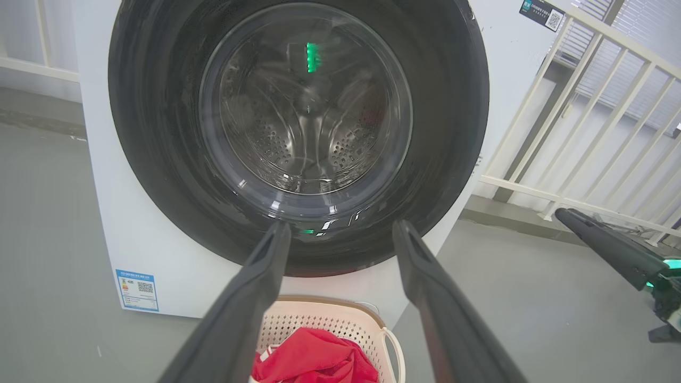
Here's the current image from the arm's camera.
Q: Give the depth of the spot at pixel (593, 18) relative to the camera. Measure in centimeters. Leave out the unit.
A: 108.2
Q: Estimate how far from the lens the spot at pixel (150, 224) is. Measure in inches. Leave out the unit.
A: 17.4
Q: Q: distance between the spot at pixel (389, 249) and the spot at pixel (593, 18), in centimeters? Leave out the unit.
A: 152.6
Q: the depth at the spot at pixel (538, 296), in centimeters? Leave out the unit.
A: 105.7
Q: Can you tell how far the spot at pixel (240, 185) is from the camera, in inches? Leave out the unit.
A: 17.5
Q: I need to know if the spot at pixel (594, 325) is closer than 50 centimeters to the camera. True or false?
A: false
